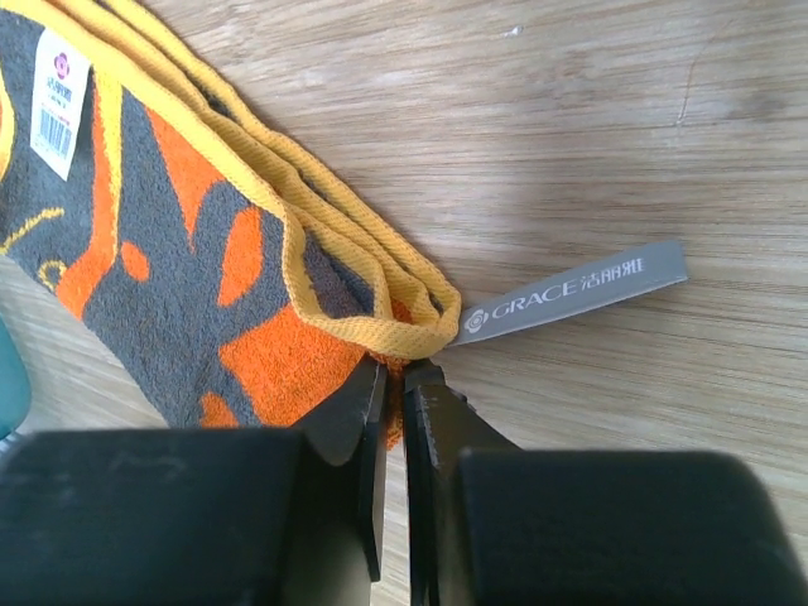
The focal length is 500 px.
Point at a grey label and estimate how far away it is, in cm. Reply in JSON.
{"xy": [635, 272], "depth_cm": 10.9}
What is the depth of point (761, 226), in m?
0.096
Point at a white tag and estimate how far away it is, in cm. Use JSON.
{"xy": [59, 68], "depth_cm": 18.7}
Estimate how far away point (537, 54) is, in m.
0.108
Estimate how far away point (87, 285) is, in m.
0.227
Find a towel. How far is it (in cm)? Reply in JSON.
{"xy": [229, 268], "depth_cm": 17.1}
